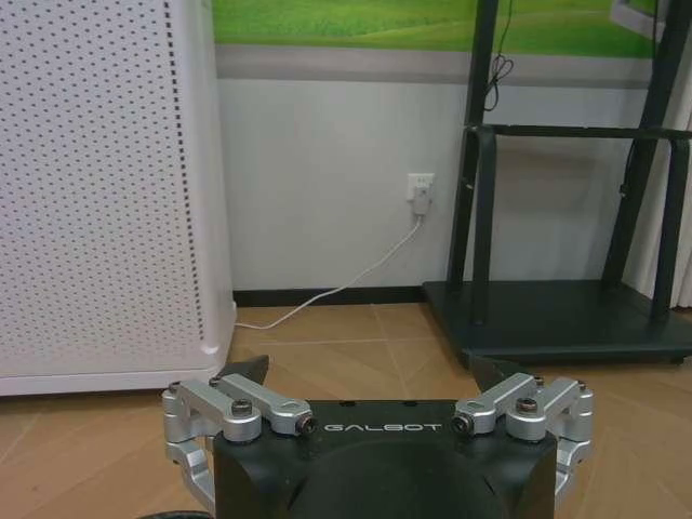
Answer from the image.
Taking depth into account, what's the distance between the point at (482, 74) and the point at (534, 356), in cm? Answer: ~72.7 centimetres
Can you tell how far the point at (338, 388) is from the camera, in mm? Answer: ~1010 millimetres
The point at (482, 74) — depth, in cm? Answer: ~110.0 centimetres
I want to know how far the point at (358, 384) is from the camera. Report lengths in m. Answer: ~1.030 metres
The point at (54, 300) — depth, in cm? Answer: ~80.7 centimetres
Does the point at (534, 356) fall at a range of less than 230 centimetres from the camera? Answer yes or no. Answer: yes
